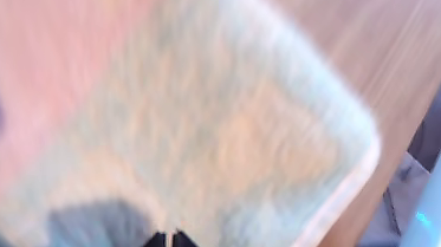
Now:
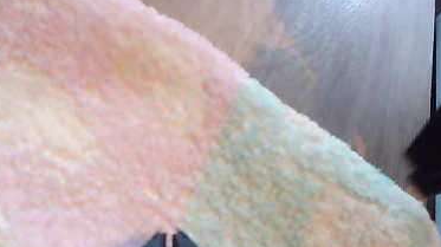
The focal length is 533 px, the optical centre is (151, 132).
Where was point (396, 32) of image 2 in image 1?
out of view
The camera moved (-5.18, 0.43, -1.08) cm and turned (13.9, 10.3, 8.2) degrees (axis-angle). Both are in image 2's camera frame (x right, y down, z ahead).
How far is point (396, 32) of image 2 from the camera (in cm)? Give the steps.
In image 1: out of view, so can't triangulate
Depth ≈ 31.1 cm
